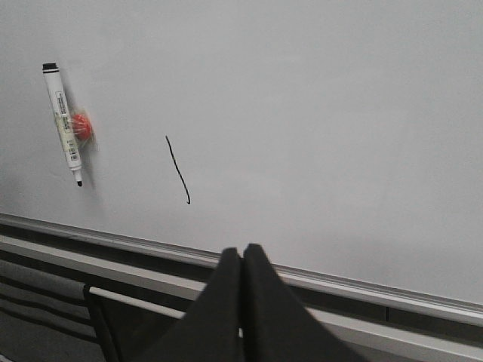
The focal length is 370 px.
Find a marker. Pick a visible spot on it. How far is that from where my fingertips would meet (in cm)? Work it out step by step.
Where the fingertips would meet: pixel (246, 273), depth ~ 11.7 cm
Marker: pixel (50, 69), depth ~ 37.9 cm
Forward = object depth - fingertip depth = 37.9 - 11.7 = 26.2 cm
Right of the fingertips ~ -19.8 cm
Down from the fingertips ~ -13.7 cm
Straight-line distance = sqrt(forward**2 + right**2 + down**2) = sqrt(26.2**2 + (-19.8)**2 + (-13.7)**2) = 35.6 cm
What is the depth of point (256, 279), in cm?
9.0
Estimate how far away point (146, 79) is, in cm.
35.8
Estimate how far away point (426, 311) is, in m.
0.319
